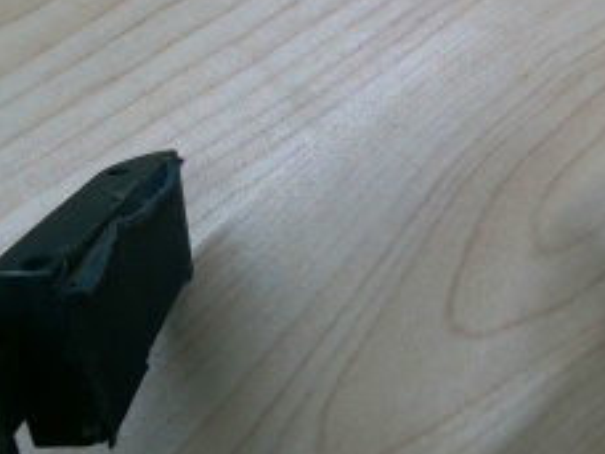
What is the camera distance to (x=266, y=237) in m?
0.107

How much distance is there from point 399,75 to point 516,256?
4.4 cm

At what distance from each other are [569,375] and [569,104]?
0.054 m

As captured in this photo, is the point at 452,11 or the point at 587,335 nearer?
the point at 587,335

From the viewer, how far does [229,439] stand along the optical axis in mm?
95

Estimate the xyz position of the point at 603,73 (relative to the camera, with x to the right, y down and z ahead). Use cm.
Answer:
(6.3, -3.2, 11.3)

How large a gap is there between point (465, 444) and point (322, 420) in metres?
0.023

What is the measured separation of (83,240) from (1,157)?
0.206 ft

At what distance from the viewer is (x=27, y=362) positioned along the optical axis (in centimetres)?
6.7

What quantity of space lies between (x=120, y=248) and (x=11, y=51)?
0.080 metres

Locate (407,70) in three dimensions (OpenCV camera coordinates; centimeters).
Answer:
(2.2, -3.3, 11.8)

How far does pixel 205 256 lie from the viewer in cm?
10.7

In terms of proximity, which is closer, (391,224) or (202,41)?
(391,224)

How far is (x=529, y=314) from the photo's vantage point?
96 mm

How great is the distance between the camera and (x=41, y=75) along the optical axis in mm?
126

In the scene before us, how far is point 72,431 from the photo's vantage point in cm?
7.0

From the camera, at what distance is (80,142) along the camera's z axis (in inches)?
4.69

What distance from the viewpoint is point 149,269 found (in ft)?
0.266

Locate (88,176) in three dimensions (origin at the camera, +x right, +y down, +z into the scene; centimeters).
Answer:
(-4.1, -1.0, 11.6)

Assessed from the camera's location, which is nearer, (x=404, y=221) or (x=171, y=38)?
(x=404, y=221)
